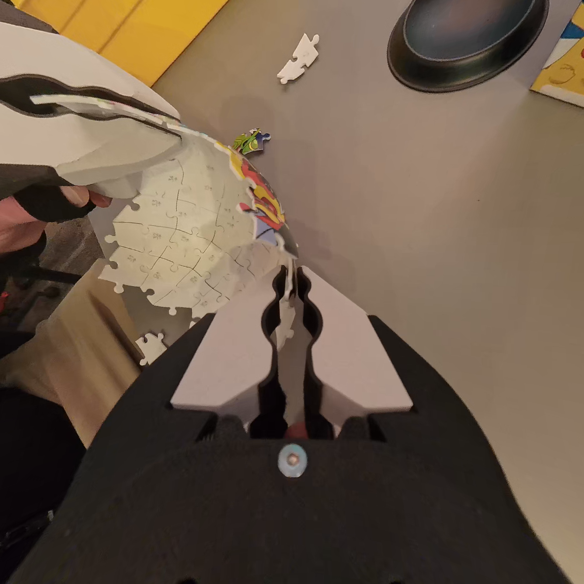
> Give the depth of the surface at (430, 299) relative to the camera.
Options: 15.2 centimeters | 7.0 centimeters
15.2 centimeters
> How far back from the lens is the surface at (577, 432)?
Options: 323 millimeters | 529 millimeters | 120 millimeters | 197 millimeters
120 millimeters
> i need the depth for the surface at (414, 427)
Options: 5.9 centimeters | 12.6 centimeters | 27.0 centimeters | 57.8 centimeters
5.9 centimeters
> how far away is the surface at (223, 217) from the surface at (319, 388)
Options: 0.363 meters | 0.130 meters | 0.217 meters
0.130 meters
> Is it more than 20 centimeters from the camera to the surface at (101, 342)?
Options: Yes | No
Yes
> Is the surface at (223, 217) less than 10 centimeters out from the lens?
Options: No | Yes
No
